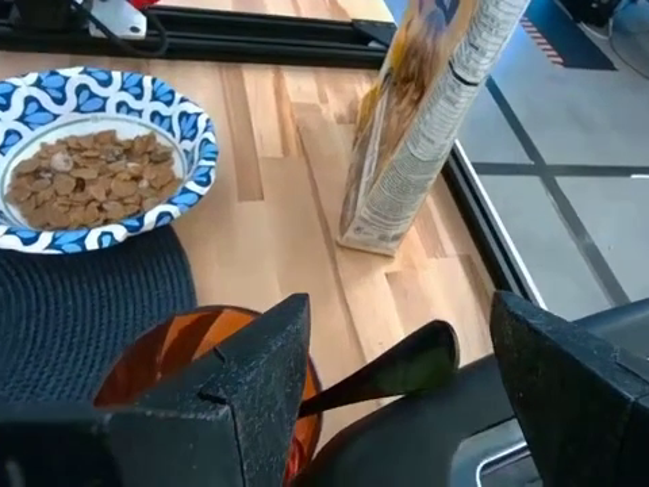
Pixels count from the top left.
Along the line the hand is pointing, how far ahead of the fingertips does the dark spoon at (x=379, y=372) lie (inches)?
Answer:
That'd be 1.4 in.
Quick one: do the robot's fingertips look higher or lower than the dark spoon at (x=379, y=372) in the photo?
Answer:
In the photo, the robot's fingertips appear higher than the dark spoon at (x=379, y=372).
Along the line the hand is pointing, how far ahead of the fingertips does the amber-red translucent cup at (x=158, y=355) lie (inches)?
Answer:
That'd be 2.5 in.
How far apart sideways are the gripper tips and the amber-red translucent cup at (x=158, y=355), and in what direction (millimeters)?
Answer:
Best guess: 100 mm to the left.
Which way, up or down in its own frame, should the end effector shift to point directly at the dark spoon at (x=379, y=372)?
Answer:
The gripper should go down.
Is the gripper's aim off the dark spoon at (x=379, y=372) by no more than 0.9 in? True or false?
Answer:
false
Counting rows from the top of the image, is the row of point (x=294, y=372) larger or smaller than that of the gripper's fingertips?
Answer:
The row number is larger for point (x=294, y=372).
